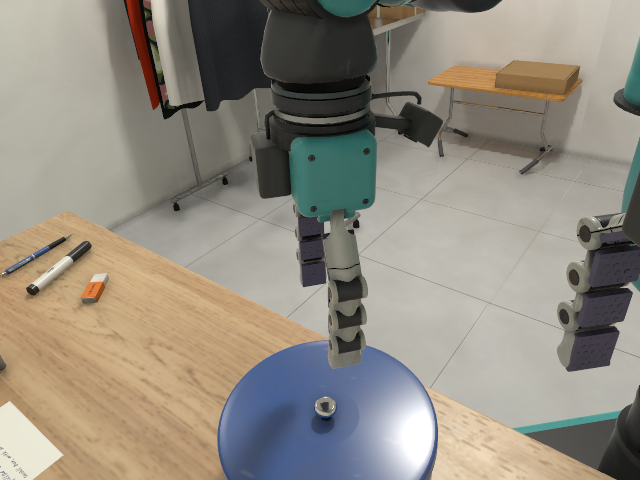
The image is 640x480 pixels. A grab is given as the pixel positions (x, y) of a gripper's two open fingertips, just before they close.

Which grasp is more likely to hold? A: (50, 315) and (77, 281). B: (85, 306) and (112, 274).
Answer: B

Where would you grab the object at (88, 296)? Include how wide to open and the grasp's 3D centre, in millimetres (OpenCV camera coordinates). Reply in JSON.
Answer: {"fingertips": [[80, 291], [110, 289]], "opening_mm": 47, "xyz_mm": [-353, 79, 776]}

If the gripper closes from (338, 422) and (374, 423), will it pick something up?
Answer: No

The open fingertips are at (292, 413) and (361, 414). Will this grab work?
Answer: Yes

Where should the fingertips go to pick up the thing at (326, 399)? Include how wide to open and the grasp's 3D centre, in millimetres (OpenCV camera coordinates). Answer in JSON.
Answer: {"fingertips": [[303, 416], [349, 412]], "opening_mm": 41, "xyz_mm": [6, 158, 448]}

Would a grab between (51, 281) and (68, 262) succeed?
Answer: No

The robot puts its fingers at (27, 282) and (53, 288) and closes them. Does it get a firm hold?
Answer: No

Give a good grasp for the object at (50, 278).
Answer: [[59, 259], [83, 265]]

